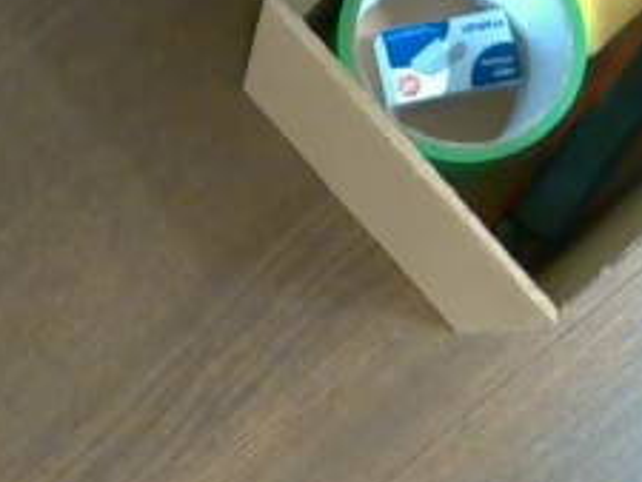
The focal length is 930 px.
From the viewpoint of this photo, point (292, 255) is 38.3 centimeters away.
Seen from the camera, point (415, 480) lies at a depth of 38.0 centimeters.
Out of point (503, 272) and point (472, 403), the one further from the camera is point (472, 403).
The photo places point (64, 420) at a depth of 36.3 centimeters.
